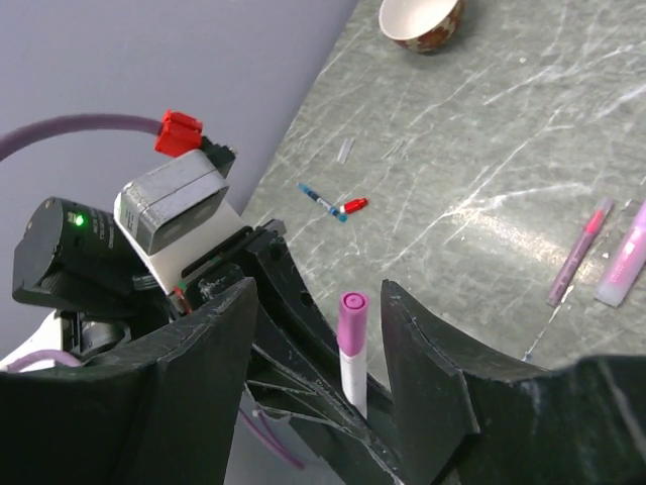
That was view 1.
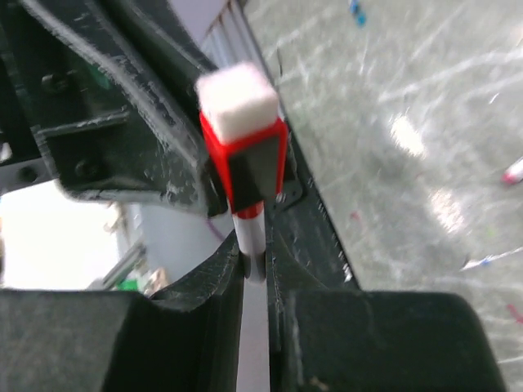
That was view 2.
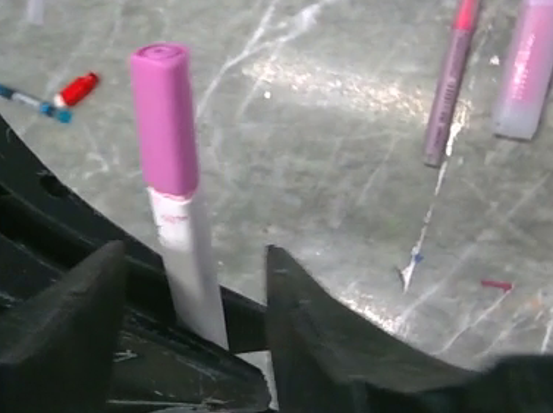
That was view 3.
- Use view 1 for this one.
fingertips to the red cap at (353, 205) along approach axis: 320 mm
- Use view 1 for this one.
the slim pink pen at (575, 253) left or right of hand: right
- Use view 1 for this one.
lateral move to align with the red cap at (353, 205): right: 36 mm
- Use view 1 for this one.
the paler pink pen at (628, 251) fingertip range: 353 mm
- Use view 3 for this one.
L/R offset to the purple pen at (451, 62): right: 145 mm
